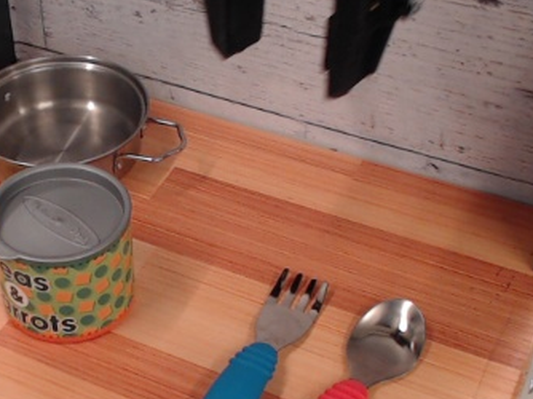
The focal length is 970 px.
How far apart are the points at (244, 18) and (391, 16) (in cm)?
6.6
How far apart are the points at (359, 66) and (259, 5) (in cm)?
6.6
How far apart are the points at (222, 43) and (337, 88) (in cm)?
5.7
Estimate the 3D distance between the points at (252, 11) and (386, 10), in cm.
7.3
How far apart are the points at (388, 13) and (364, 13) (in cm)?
1.1
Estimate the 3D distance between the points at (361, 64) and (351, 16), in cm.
2.2
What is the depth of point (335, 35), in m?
0.370
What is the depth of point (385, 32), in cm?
38.4
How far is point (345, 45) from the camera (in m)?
0.370
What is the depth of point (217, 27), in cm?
40.9
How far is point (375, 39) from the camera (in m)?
0.388
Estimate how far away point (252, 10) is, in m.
0.416
